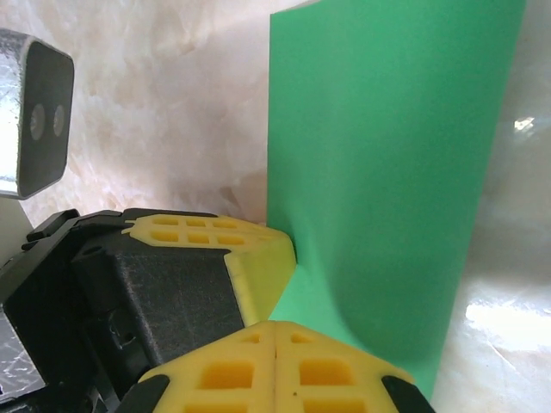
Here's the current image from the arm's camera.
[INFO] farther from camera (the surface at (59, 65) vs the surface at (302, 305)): surface at (302, 305)
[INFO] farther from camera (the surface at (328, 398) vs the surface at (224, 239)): surface at (224, 239)
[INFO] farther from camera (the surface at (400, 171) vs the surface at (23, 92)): surface at (400, 171)
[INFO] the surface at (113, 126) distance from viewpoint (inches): 8
